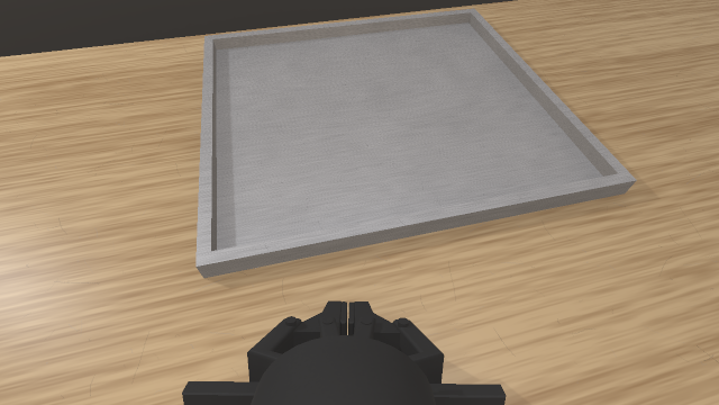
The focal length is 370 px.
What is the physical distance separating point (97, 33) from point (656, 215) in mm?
2679

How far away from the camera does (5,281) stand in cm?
19.4

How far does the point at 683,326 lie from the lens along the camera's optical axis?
0.18 meters

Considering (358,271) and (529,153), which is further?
(529,153)

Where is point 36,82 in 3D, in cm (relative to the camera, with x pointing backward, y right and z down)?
(-30.4, -26.7, -9.9)

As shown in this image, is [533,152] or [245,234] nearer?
[245,234]

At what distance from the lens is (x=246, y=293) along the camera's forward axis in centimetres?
19.2

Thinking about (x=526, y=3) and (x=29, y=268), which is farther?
(x=526, y=3)

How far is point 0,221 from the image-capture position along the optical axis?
0.22 metres

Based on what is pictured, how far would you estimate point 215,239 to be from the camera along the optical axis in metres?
0.20

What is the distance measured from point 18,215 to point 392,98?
0.847ft

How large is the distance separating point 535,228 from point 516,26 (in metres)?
0.26

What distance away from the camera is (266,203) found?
225mm

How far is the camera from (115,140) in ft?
0.86

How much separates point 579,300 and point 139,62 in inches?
14.92

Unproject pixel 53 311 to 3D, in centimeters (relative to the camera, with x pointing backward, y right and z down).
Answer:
(-18.4, -15.4, 5.4)

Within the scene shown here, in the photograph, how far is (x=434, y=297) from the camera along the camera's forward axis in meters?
0.19
